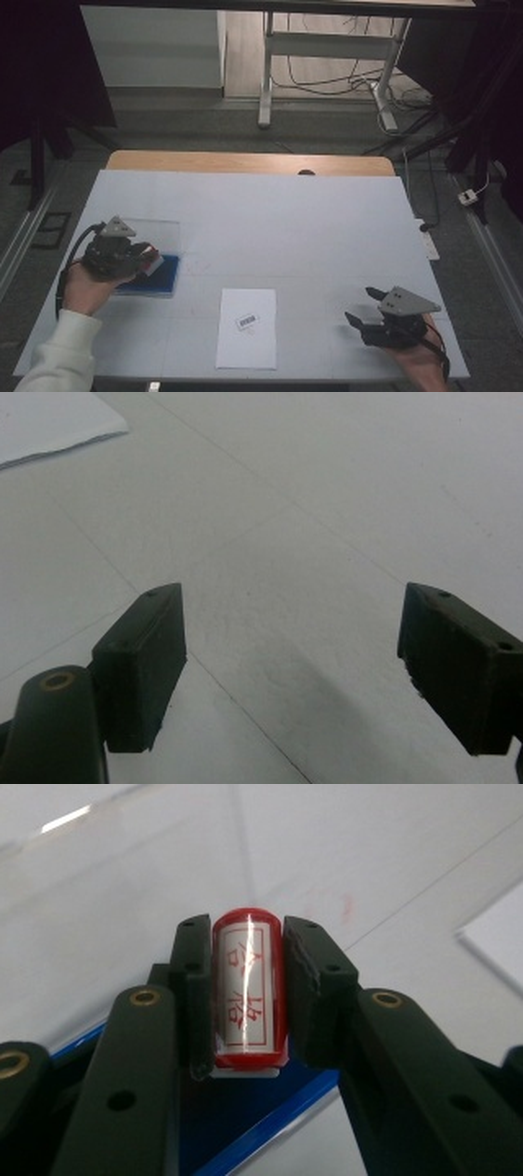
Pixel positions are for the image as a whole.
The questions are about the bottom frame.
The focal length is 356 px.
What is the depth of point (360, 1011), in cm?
7.6
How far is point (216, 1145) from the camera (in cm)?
14.5
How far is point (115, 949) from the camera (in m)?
0.192
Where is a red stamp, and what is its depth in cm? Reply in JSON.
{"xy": [249, 984], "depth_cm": 10.2}
